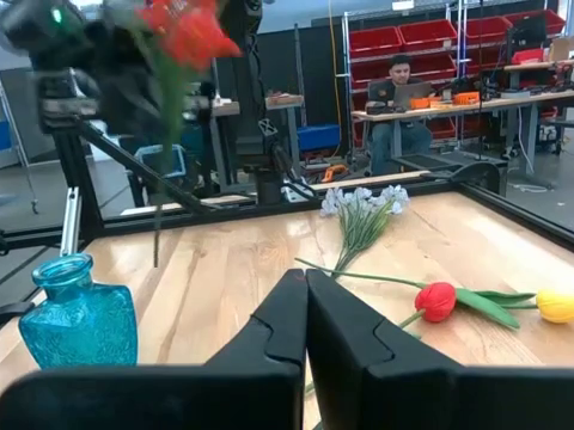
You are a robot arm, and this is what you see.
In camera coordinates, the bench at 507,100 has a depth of 10.1 feet.
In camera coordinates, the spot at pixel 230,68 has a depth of 2.2 feet.
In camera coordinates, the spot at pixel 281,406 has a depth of 0.1 feet.
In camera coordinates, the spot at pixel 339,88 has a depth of 14.0 feet.
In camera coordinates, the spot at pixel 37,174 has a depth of 13.3 feet.
